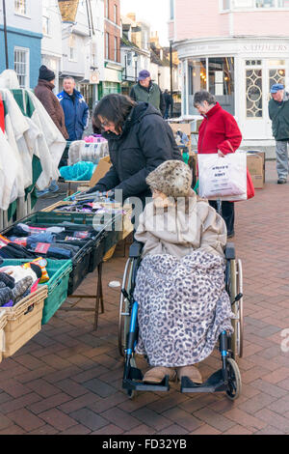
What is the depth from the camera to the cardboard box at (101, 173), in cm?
770.7
